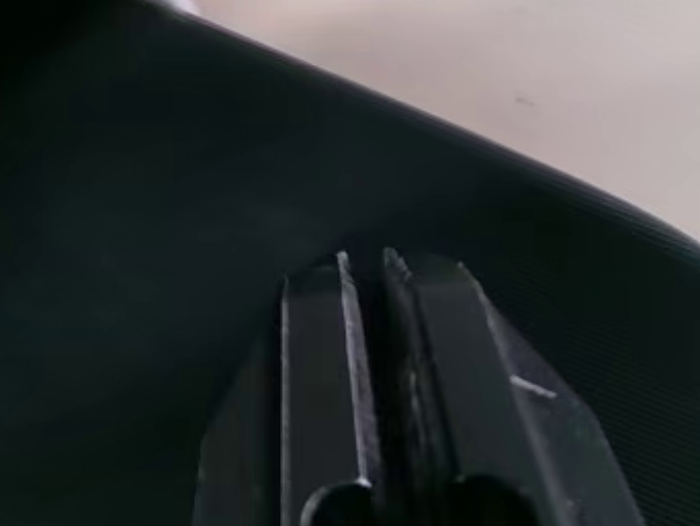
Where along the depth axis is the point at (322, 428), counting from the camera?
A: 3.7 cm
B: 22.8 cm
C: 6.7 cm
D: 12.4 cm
C
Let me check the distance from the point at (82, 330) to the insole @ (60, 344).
0.3 cm
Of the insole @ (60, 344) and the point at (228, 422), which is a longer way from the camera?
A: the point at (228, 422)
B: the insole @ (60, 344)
B
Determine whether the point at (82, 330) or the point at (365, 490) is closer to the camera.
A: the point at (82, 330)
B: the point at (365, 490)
B
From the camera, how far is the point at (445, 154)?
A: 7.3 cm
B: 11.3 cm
B
